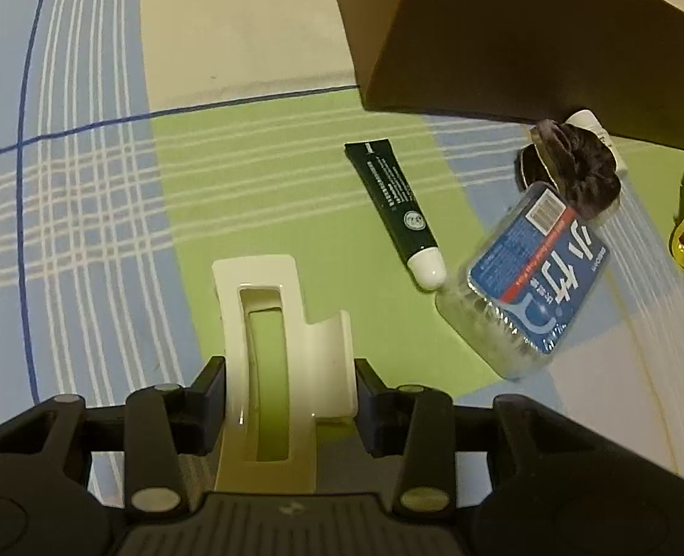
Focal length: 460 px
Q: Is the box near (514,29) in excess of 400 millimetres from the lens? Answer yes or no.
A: No.
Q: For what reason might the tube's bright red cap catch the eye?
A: The tube's cap is white, not red.
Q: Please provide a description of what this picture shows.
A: A black two-fingered gripper is positioned around a pale plastic object with a rectangular opening, while a small tube, a labelled clear container, a dark scrunchie and part of a brown box lie beyond it.
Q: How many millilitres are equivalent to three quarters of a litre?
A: Three quarters of a litre is equivalent to 750 millilitres.
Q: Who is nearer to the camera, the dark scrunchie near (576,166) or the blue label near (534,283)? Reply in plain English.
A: Closer: the blue label
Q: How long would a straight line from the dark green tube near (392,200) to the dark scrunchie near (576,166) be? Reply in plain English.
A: Best guess: 112 millimetres.
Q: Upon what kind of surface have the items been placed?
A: The items rest on a fabric covering patterned with blue, green and cream blocks and lines.
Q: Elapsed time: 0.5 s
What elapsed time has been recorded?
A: The recorded elapsed time is 0.5 s.
